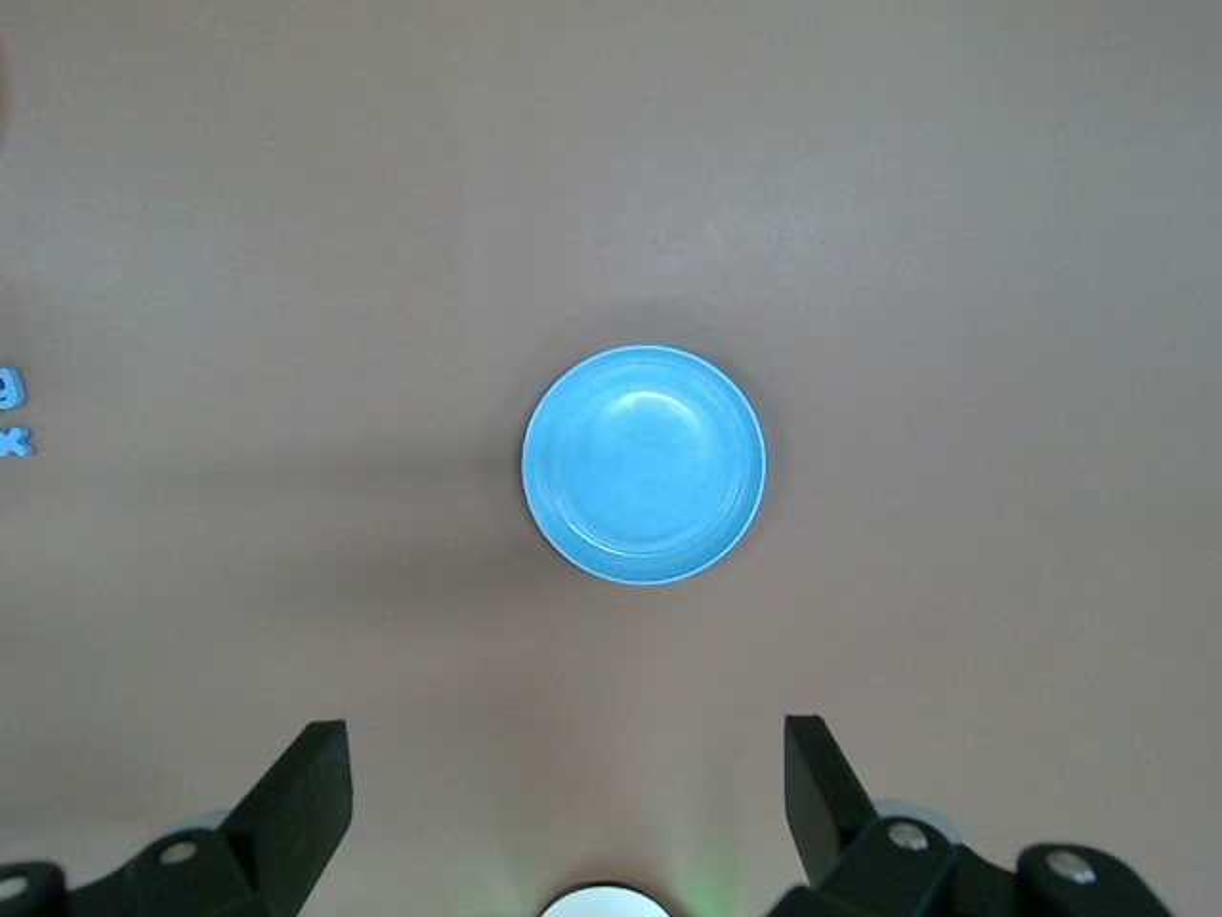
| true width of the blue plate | 197 millimeters |
